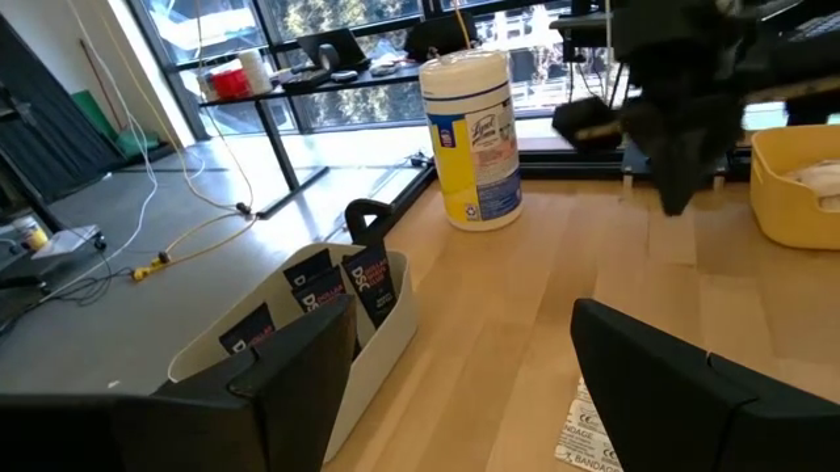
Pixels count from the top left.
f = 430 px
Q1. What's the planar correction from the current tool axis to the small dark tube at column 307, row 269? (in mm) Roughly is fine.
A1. 118 to the left / 104 down

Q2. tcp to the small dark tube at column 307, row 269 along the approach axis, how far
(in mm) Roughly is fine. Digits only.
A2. 263

